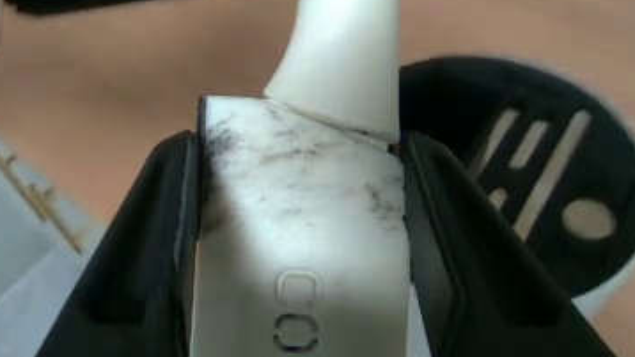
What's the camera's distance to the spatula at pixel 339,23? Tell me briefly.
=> It's about 0.131 m away.
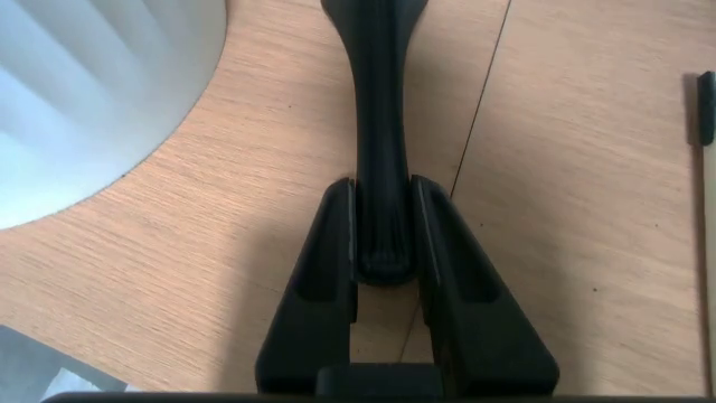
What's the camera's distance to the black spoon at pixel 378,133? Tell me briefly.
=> It's about 0.135 m away.
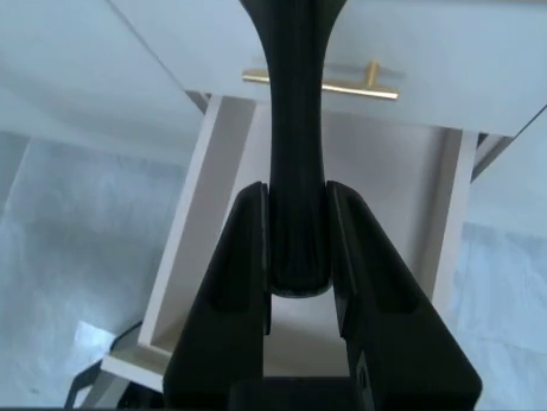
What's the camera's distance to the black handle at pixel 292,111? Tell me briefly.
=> It's about 0.130 m away.
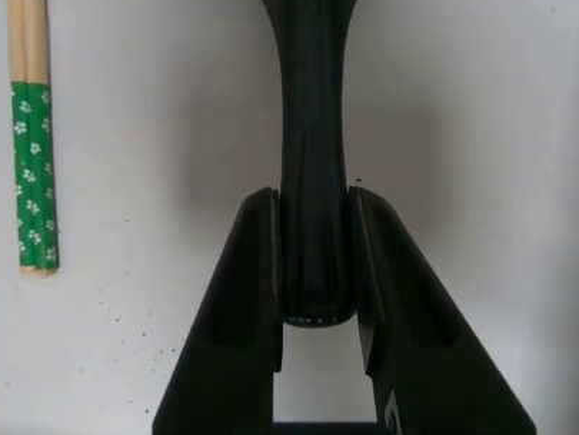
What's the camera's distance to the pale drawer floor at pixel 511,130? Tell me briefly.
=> It's about 0.182 m away.
